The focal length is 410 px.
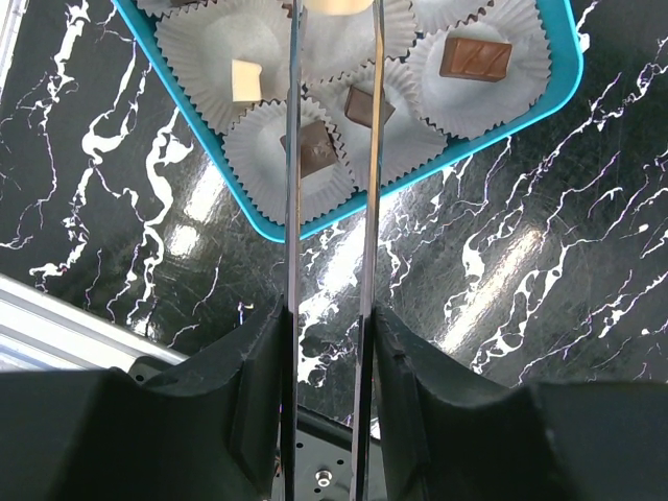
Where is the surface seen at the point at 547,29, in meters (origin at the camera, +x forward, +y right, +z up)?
(0.207, 0.109, 0.116)

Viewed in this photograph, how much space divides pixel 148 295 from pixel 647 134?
1.175ft

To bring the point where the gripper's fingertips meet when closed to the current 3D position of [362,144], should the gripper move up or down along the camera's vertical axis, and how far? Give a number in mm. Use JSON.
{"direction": "up", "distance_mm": 85}

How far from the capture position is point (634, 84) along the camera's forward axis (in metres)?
0.250

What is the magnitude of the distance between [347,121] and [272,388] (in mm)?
170

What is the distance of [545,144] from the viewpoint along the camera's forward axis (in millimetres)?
262

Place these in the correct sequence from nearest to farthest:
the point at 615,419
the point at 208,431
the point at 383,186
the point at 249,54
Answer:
1. the point at 615,419
2. the point at 208,431
3. the point at 249,54
4. the point at 383,186

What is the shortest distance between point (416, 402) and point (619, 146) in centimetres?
27.5

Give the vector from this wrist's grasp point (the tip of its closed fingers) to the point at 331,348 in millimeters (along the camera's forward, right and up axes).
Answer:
(168, -1, -54)

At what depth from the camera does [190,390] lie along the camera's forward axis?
62 mm

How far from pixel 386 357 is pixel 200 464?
5.7 centimetres

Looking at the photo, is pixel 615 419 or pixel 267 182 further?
pixel 267 182

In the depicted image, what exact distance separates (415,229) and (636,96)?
0.159 m

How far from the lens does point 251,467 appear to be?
0.279ft

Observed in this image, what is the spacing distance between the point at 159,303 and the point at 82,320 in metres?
0.062

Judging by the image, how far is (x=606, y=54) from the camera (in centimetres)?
24.3

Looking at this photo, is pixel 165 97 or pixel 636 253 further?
pixel 636 253

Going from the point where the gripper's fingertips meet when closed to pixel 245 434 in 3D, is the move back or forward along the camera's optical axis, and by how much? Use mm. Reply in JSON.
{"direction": "back", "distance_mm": 69}

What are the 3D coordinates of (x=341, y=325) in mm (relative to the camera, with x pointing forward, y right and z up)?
(310, 5, -54)

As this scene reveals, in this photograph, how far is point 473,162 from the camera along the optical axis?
26.6cm

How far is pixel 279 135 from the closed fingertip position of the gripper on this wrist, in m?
0.126

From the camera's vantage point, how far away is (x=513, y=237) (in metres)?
0.286

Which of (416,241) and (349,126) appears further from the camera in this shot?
(416,241)

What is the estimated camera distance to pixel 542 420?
0.036 meters

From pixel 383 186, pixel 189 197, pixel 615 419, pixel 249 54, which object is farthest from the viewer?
pixel 189 197

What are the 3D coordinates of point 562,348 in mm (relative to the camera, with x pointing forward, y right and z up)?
(322, 181, -75)

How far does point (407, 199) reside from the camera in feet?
0.900
